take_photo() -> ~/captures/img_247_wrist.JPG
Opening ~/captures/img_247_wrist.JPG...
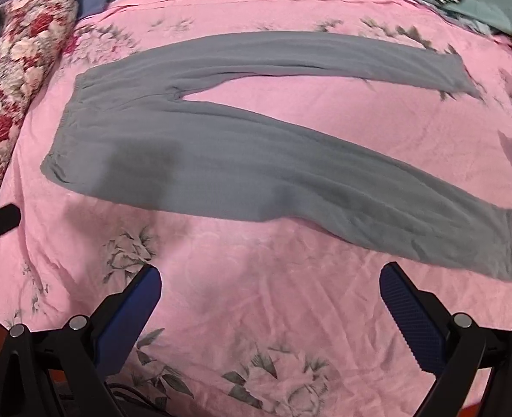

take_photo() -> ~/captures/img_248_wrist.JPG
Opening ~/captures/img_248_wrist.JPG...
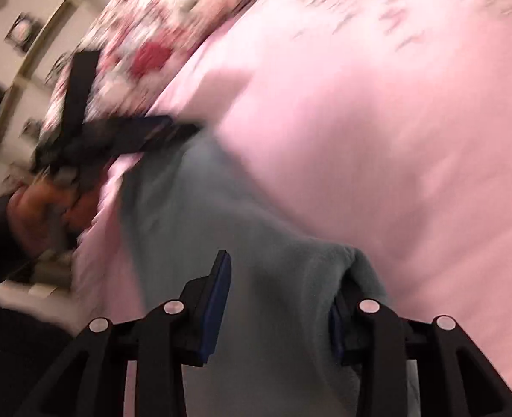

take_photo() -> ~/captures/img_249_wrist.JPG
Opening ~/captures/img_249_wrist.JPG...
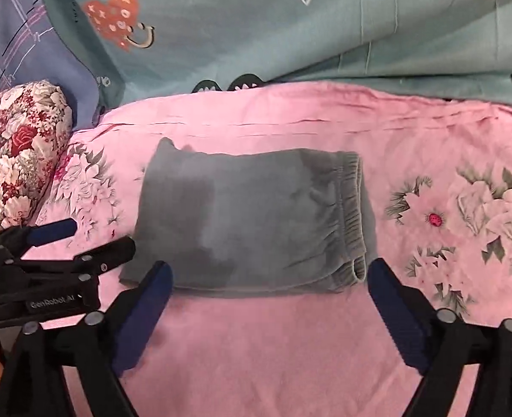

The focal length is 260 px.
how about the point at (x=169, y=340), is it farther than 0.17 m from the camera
Yes
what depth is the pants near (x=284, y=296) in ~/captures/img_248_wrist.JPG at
Around 0.144 m
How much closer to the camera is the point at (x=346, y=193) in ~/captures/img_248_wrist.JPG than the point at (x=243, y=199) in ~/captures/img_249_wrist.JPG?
0.100 m
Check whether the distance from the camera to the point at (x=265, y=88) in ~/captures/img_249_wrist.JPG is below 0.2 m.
No
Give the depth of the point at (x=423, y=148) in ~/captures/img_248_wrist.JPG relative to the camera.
Around 0.129 m
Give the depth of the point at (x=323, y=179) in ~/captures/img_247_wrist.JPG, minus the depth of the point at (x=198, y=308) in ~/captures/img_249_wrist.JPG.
0.054 m
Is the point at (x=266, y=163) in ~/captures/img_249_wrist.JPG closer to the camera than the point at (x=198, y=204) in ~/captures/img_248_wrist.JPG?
No
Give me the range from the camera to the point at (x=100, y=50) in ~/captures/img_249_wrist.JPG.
Around 0.412 m
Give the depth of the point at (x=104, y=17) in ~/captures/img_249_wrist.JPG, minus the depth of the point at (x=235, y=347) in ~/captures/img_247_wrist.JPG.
0.090 m
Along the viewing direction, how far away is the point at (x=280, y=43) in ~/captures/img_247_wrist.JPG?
Around 0.372 m
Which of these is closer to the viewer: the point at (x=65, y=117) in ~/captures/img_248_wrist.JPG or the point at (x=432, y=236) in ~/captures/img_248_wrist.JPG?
The point at (x=432, y=236) in ~/captures/img_248_wrist.JPG
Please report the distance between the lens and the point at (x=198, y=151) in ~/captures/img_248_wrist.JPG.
Around 0.240 m
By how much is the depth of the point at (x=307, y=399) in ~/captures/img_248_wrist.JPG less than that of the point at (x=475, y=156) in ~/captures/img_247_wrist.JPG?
0.162 m
